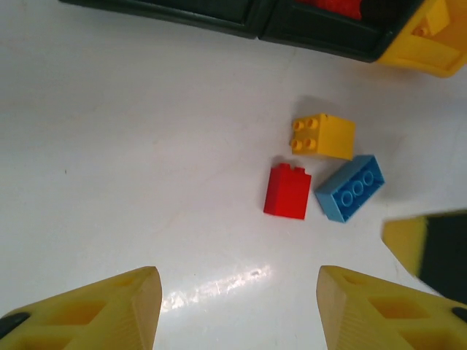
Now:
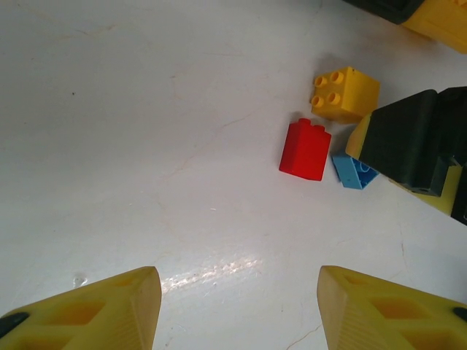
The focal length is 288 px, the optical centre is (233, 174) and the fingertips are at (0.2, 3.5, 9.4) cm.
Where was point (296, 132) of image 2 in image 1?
[277, 176]
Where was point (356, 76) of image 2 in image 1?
[330, 122]
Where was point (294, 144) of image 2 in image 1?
[275, 188]
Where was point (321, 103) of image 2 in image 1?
[299, 147]
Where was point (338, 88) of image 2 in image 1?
[314, 133]
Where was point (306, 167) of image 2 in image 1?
[288, 207]
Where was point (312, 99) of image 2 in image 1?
[291, 142]
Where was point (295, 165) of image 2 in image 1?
[278, 207]
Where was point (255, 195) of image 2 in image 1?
[241, 239]
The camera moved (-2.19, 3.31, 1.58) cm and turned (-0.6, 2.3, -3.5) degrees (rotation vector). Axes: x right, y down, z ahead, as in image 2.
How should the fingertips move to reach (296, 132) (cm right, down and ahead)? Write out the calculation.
Same point in image 1: (277, 176)
Lens distortion: small
Without the rotation = (277, 176) rotated by (0.6, -2.3, 3.5) degrees = (265, 175)
Shift in y = 175 - 132 = 43 px
Pixels from centre = 175 - 174 = 1 px
Depth = (focal length * move down - pixels from centre * move ahead) / shift = (288 * 3.31 - 1 * 1.58) / 43 = (953.28 - 1.58) / 43 = 951.7 / 43 = 22.1 cm
Right of the camera = (x - centre x) * depth / focal length = (296 - 233) * 22.1 / 288 = 4.8 cm
Down from the camera = (y - centre y) * depth / focal length = (132 - 174) * 22.1 / 288 = -3.2 cm
From the fingertips = (right, down, depth) - fingertips = (4.8, -3.2, 22.1) - (0.2, 3.5, 9.4) = (4.6, -6.7, 12.7) cm
Between the fingers? no
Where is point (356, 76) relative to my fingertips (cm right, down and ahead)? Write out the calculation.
Same point in image 1: (330, 122)
Lens distortion: small
Without the rotation = (330, 122) rotated by (0.6, -2.3, 3.5) degrees = (320, 125)
Shift in y = 125 - 76 = 49 px
Pixels from centre = 125 - 174 = -49 px
Depth = (focal length * move down - pixels from centre * move ahead) / shift = (288 * 3.31 - (-49) * 1.58) / 49 = (953.28 - (-77.42)) / 49 = 1030.7 / 49 = 21.0 cm
Right of the camera = (x - centre x) * depth / focal length = (356 - 233) * 21.0 / 288 = 9.0 cm
Down from the camera = (y - centre y) * depth / focal length = (76 - 174) * 21.0 / 288 = -7.1 cm
From the fingertips = (right, down, depth) - fingertips = (9.0, -7.1, 21.0) - (0.2, 3.5, 9.4) = (8.8, -10.6, 11.6) cm
Between the fingers? no
